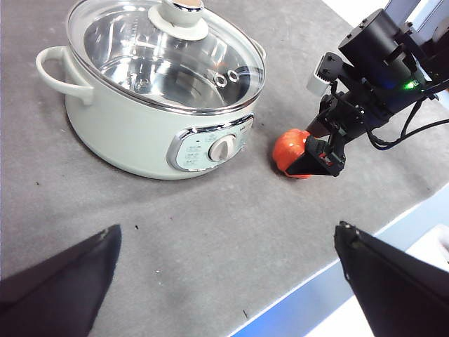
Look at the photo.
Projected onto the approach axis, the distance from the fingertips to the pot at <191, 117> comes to 217 millimeters.
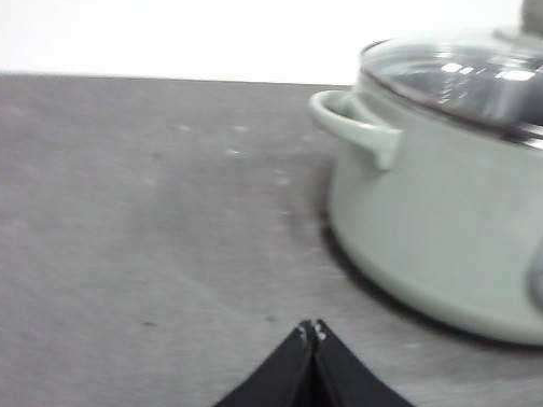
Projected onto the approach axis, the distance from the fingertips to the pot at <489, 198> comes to 130 millimeters.
